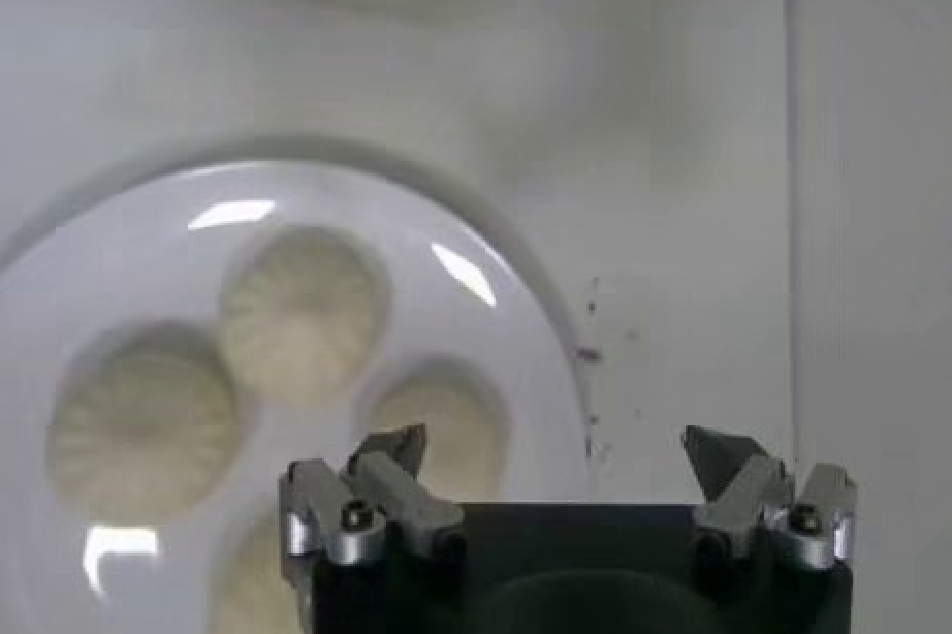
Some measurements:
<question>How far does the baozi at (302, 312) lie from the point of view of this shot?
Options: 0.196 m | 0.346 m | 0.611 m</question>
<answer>0.346 m</answer>
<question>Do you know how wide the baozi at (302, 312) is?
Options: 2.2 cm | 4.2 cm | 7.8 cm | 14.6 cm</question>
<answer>7.8 cm</answer>
